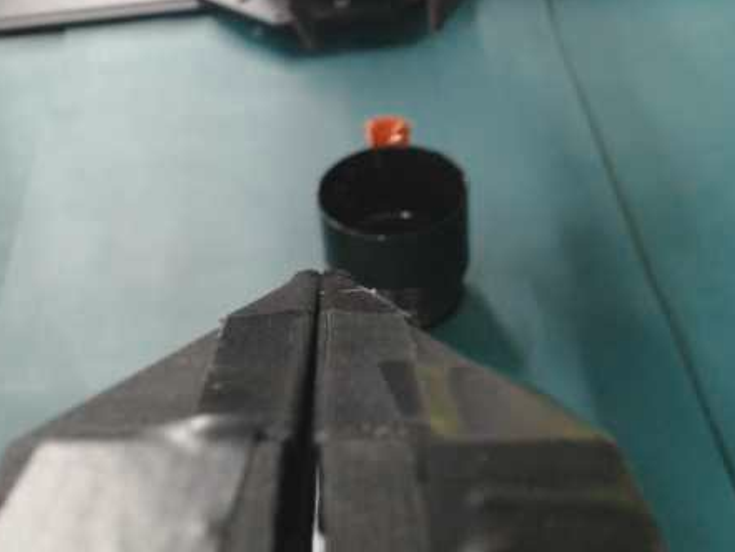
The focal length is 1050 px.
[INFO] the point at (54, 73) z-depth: 74.8 cm
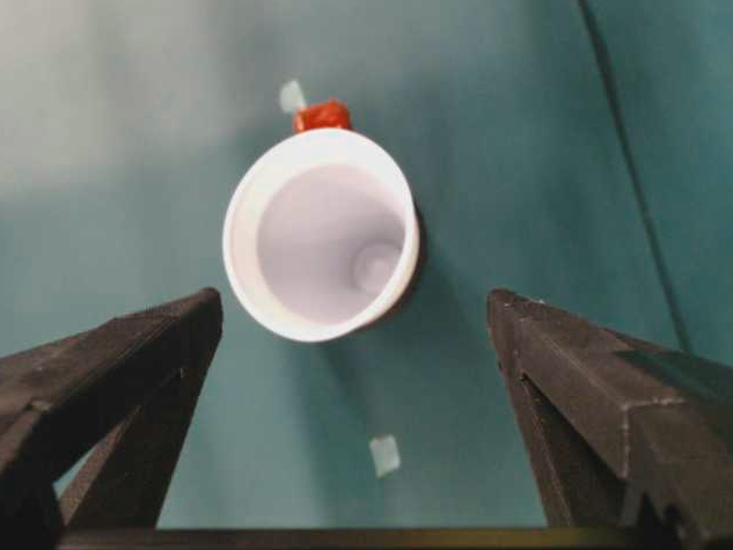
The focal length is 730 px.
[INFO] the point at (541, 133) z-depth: 36.5 cm
